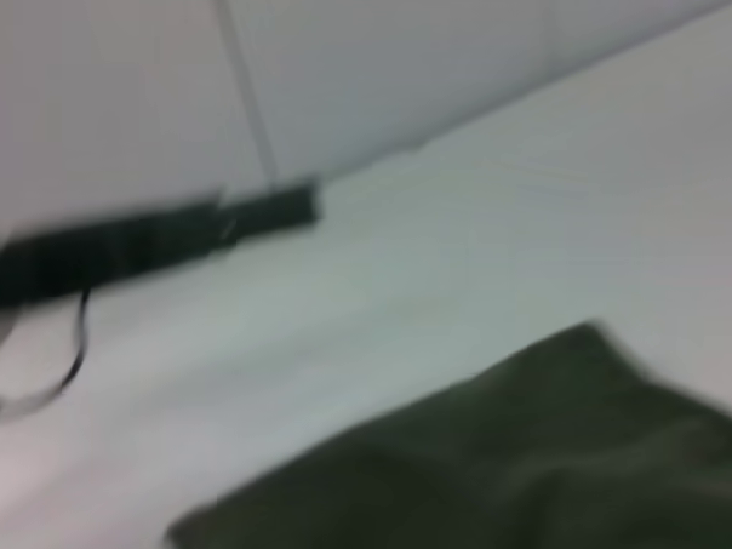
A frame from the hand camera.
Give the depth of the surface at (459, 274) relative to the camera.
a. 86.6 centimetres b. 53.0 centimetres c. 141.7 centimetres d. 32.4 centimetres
b. 53.0 centimetres
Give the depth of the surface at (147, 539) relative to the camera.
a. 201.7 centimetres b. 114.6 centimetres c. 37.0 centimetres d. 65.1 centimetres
c. 37.0 centimetres
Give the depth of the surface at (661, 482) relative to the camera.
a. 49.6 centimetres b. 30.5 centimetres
b. 30.5 centimetres
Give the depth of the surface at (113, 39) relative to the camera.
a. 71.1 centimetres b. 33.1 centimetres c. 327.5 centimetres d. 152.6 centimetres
a. 71.1 centimetres
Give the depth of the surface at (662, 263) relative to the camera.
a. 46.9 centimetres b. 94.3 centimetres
a. 46.9 centimetres
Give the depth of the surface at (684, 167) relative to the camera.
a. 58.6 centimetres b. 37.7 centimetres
a. 58.6 centimetres
